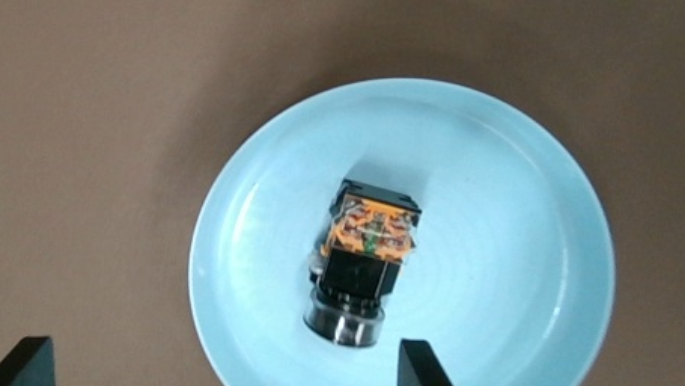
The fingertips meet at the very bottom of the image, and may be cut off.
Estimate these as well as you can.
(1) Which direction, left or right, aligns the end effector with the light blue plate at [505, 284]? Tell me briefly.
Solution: Easy: right.
